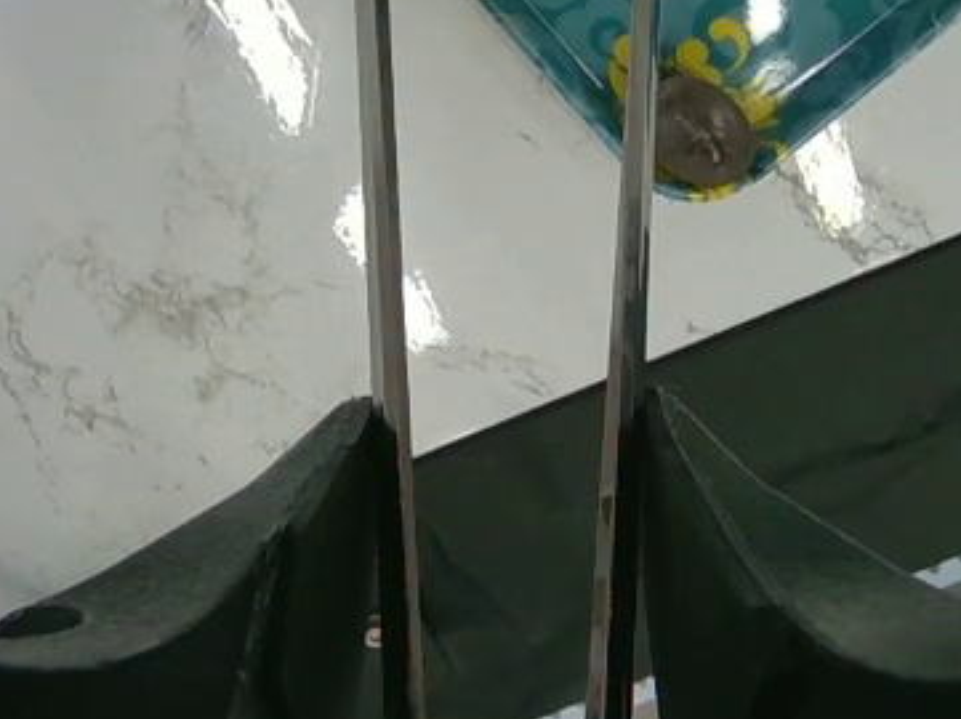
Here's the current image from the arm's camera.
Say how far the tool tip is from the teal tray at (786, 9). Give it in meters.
0.171 meters
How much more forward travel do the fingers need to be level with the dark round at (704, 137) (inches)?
4.8 inches
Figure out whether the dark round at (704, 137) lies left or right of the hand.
right
